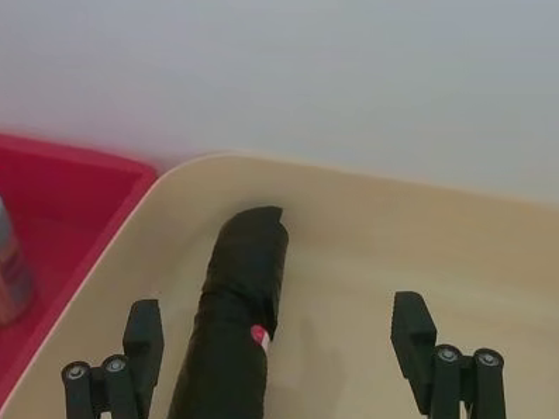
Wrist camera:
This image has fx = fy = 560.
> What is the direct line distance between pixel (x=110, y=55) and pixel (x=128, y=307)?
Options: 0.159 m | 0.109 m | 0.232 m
0.159 m
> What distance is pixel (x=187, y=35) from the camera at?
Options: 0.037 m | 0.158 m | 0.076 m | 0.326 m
0.326 m
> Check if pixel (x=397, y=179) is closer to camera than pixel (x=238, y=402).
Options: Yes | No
No
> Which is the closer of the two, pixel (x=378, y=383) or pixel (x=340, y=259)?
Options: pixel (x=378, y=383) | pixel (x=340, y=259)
pixel (x=378, y=383)
